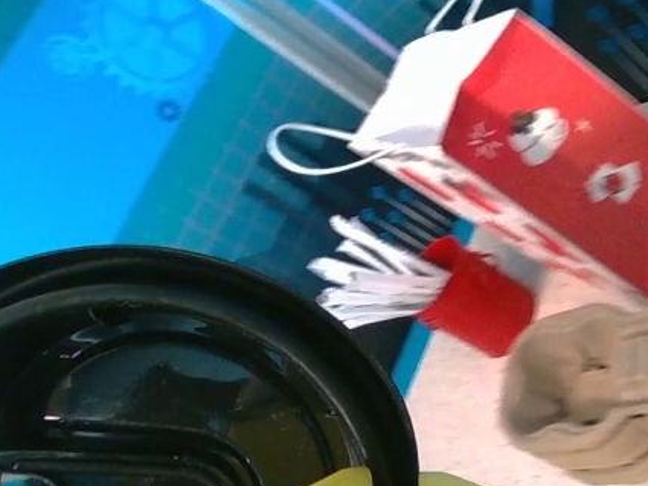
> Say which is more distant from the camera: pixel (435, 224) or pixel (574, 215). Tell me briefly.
For pixel (435, 224) versus pixel (574, 215), the deeper object is pixel (435, 224).
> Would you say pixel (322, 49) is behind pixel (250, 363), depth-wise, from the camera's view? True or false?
true
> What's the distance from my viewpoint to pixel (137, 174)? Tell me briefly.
Along the camera's viewing axis, pixel (137, 174) is 76.1 cm out.
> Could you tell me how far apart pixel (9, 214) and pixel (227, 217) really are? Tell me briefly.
The real-world distance between pixel (9, 214) and pixel (227, 217) is approximately 24.2 cm.
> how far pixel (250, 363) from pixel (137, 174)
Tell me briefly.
Straight-line distance, pixel (250, 363) to pixel (137, 174): 69.9 cm.
